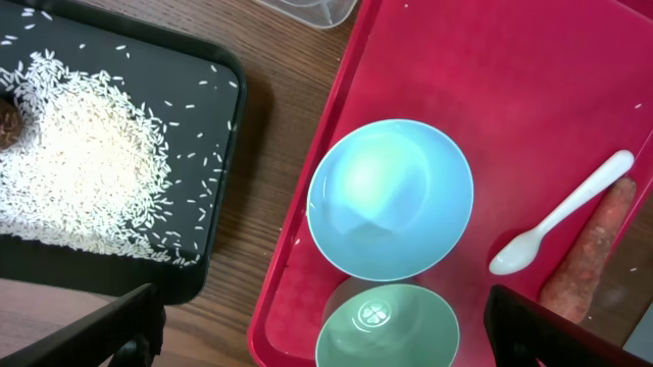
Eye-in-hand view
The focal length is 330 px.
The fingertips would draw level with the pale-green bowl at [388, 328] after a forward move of 15 cm.
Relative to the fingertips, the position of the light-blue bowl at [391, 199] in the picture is higher.
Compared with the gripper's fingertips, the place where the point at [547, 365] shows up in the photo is lower.
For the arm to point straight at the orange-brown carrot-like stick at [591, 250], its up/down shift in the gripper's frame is 11 cm down.
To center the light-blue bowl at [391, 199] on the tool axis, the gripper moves 5 cm to the right and 6 cm down.
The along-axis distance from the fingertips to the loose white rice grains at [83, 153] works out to 15 cm.
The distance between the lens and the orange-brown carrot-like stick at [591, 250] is 30 cm.
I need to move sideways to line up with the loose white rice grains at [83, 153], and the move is 17 cm to the left.
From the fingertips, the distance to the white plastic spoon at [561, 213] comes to 30 cm.
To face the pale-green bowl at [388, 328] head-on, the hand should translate 6 cm to the right and 19 cm down.
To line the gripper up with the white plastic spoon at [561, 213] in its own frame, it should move 22 cm to the right and 8 cm down.
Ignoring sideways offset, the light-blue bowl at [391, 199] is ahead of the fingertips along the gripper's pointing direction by 17 cm.
